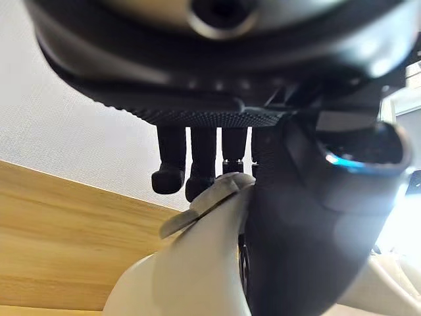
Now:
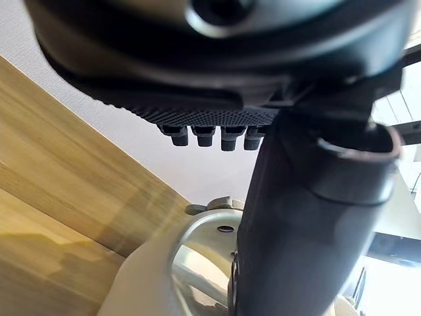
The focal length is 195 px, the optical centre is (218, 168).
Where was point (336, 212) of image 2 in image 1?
moved
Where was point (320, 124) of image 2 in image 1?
moved
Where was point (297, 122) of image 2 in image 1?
on the gripper
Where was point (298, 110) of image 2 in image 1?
on the gripper
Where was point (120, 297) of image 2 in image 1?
out of view
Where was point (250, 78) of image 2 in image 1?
on the gripper
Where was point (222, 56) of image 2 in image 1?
on the gripper
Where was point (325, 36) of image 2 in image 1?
on the gripper
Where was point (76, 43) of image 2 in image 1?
on the gripper
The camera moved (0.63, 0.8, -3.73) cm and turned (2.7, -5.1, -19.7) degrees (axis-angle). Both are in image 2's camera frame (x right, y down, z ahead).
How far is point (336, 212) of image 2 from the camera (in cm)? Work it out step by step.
Match in image 1: it moved, so can't triangulate
Estimated depth ~ 5.2 cm
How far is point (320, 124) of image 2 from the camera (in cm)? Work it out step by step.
Match in image 1: it moved, so can't triangulate
Estimated depth ~ 5.1 cm
